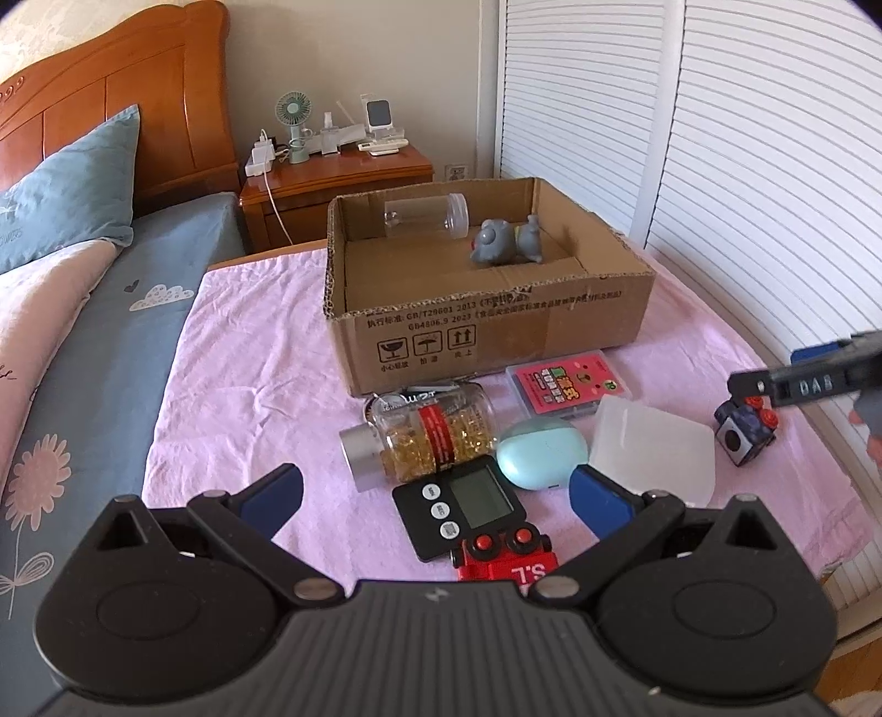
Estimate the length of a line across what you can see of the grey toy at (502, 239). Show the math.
Real span ≈ 6.6 cm
Edges: (474, 241), (540, 238)
Span in the image = √((540 − 474)² + (241 − 238)²) = 66 px
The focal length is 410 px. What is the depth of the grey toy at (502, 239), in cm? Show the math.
Distance = focal length × real span / span in the image = 410 × 6.6 / 66 = 41.0 cm
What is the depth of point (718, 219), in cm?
50.9
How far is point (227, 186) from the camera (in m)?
0.928
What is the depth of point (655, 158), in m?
0.592
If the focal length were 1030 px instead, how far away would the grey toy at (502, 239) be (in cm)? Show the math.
Distance = focal length × real span / span in the image = 1030 × 6.6 / 66 = 103.0 cm
